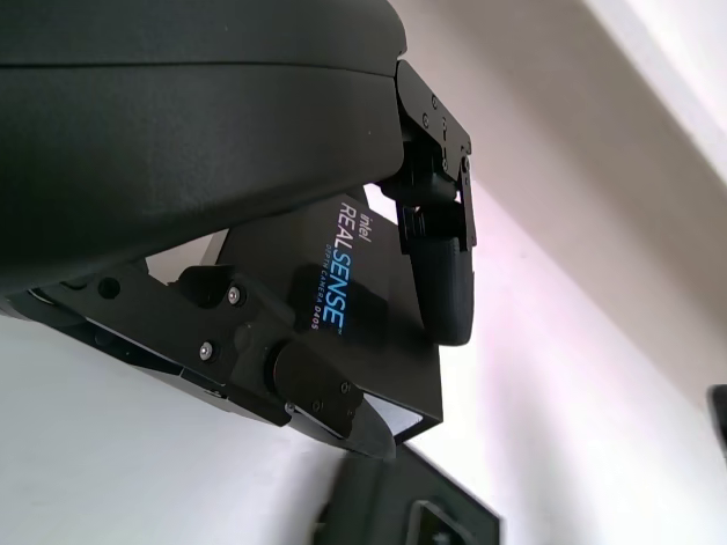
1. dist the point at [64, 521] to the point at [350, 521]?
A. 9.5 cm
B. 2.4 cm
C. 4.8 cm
A.
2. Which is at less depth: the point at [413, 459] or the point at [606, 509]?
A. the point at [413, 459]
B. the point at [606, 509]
A.
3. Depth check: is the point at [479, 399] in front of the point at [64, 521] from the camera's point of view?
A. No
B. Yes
A.
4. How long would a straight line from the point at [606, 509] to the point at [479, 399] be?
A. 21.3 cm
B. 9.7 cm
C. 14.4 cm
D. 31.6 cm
C.
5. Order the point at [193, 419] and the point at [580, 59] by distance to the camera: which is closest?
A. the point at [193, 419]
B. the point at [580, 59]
A.
